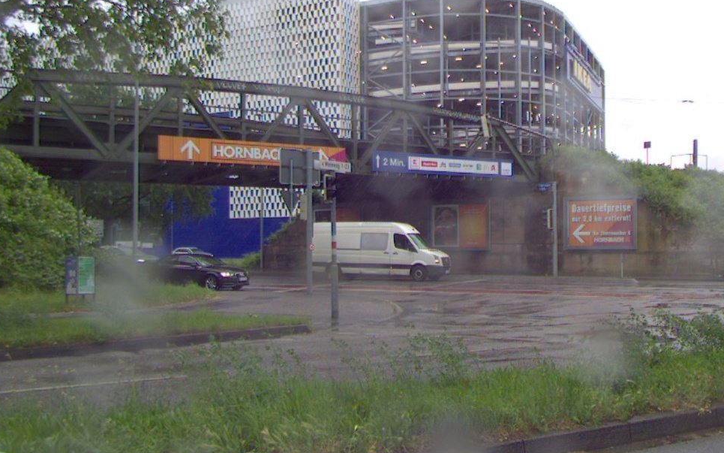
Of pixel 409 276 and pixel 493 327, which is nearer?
pixel 493 327

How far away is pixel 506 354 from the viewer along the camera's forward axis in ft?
22.8

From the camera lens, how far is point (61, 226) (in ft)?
79.6

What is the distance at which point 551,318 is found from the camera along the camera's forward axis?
14.6 metres

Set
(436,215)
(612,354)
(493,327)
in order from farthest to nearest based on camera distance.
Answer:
(436,215)
(493,327)
(612,354)

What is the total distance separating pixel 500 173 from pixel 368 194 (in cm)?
915

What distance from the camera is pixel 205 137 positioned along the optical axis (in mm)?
33333

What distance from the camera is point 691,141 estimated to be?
48.1 m

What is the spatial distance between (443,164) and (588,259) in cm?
966

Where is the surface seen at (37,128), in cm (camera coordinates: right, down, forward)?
(-1353, -394, 3160)

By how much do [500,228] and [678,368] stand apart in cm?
3627

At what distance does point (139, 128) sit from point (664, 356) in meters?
29.9

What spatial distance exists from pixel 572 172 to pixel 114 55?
29.4 m

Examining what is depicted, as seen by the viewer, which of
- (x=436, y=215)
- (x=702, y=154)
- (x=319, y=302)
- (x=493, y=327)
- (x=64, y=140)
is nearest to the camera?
(x=493, y=327)

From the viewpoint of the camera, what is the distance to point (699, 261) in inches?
1485

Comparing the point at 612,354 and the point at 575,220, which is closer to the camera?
the point at 612,354

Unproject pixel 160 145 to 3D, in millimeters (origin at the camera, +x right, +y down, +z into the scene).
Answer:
(-8679, -3382, 32446)

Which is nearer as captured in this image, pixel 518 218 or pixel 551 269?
pixel 551 269

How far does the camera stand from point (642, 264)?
39034 mm

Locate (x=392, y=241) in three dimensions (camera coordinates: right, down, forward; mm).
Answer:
(1405, 653, 33322)

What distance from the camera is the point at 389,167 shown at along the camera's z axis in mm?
38104

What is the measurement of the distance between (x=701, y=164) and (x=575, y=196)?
12.5 m

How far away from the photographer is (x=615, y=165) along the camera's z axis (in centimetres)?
4130
